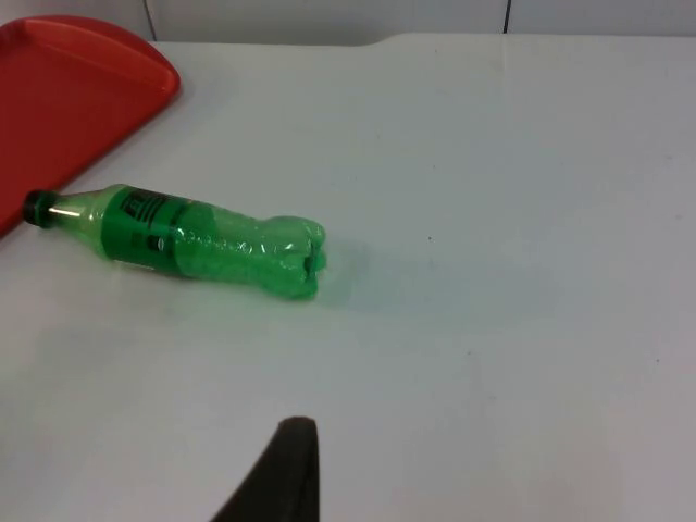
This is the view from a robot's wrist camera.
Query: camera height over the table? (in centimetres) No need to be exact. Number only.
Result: 38
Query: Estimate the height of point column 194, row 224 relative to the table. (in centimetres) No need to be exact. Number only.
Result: 6
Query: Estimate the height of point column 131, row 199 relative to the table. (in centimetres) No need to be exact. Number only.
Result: 6
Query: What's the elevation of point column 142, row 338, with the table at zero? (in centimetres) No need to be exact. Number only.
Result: 0
